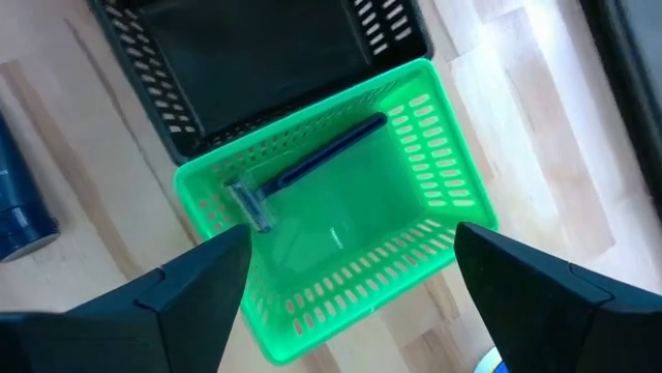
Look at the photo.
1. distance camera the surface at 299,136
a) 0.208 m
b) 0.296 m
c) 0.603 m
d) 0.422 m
a
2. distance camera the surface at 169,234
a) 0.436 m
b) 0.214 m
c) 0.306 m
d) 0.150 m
b
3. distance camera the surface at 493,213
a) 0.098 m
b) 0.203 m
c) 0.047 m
b
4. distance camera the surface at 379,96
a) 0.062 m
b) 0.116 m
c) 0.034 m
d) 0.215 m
d
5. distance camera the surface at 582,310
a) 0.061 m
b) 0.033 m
a
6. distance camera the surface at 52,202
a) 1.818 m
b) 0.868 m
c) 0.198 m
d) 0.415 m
c
